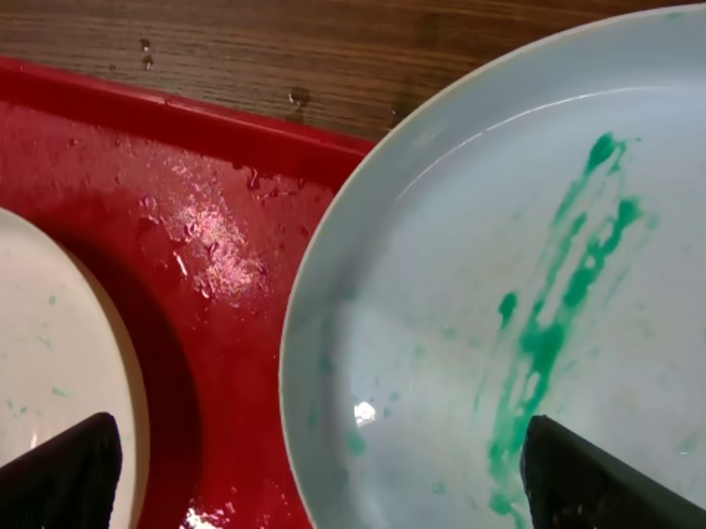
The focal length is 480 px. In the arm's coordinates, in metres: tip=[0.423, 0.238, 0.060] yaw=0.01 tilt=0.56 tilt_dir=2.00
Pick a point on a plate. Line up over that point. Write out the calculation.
Plate: pixel (549, 263)
Going straight down, the gripper lands at: (364, 388)
Error right in the image ≈ 0.052 m
Error up in the image ≈ 0.037 m
Image right, in the arm's axes = (cos(yaw), sin(yaw)) = (cos(0.01), sin(0.01)) = (1.000, 0.010)
Image up, in the arm's axes = (-sin(yaw), cos(yaw)) = (-0.010, 1.000)
Move = error right × image right + error up × image up = 0.052 × (1.000, 0.010) + 0.037 × (-0.010, 1.000) = (0.052, 0.038) m
Goal = tip + move = (0.423, 0.238) + (0.052, 0.038) = (0.475, 0.276) m
Length of the move = √(0.052² + 0.038²) = 0.064 m
Already lined up (within 0.02 m)? 0.064 ≥ 0.02, so no
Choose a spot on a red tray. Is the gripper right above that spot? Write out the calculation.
Red tray: pixel (180, 188)
Going straight down, the gripper lands at: (364, 388)
Error right in the image ≈ -0.071 m
Error up in the image ≈ 0.069 m
Image right, in the arm's axes = (cos(yaw), sin(yaw)) = (cos(0.01), sin(0.01)) = (1.000, 0.010)
Image up, in the arm's axes = (-sin(yaw), cos(yaw)) = (-0.010, 1.000)
Move = error right × image right + error up × image up = -0.071 × (1.000, 0.010) + 0.069 × (-0.010, 1.000) = (-0.072, 0.068) m
Goal = tip + move = (0.423, 0.238) + (-0.072, 0.068) = (0.351, 0.306) m
Length of the move = √((-0.072)² + 0.068²) = 0.099 m
Lined up (within 0.02 m)? 0.099 ≥ 0.02, so no
